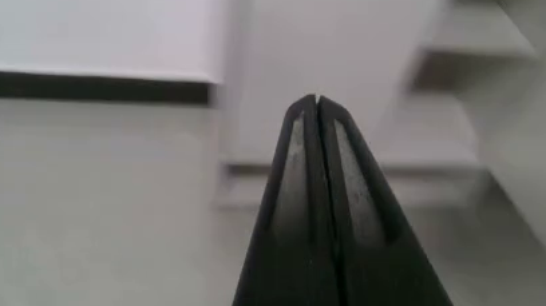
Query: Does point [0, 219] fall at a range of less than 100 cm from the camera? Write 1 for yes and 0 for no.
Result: 1
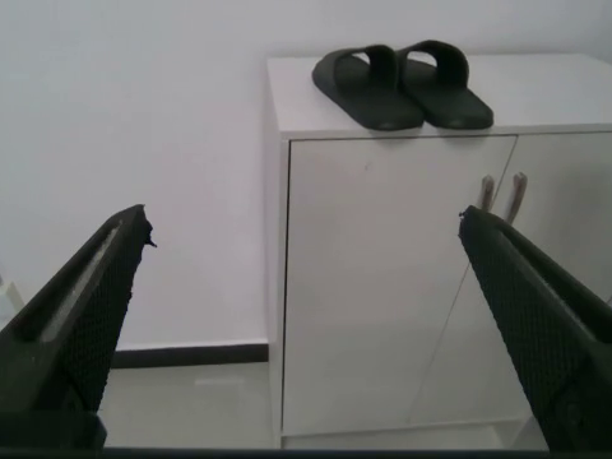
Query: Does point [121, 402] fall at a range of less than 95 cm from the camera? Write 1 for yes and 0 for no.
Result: 1
